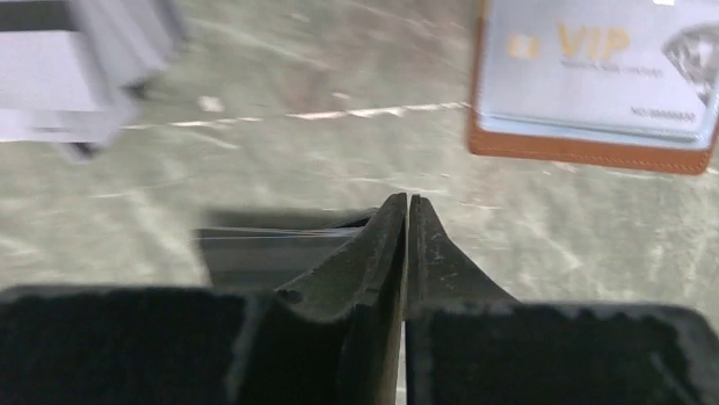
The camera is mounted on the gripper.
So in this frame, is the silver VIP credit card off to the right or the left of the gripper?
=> right
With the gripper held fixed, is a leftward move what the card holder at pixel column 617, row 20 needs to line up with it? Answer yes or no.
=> yes
